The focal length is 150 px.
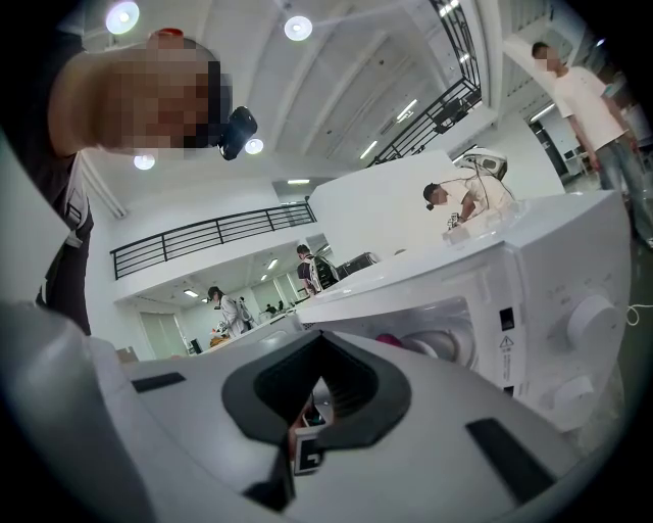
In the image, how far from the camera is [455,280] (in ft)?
0.387

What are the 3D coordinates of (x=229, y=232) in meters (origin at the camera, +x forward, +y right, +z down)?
(4.025, -2.760, -0.739)

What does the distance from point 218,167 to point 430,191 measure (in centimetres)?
626.3

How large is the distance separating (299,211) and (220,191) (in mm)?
2794

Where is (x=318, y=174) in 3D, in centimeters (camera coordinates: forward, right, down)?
(658.9, -25.6, -385.6)

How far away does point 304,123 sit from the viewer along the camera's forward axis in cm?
469.3

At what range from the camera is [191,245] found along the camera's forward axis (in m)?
3.371

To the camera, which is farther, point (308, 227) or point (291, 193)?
point (291, 193)

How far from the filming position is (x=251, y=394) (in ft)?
0.229

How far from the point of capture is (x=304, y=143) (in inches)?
223.59

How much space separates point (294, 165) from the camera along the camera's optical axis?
5.984 meters

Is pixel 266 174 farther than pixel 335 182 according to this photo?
Yes

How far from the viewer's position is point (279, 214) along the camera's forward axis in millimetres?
5000

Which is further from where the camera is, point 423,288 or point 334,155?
point 334,155

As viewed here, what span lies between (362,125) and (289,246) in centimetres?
623.8

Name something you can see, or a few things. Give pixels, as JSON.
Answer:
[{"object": "microwave", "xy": [510, 297]}]

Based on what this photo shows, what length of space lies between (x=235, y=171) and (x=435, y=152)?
230.70 inches

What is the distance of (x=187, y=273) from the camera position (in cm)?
298.9
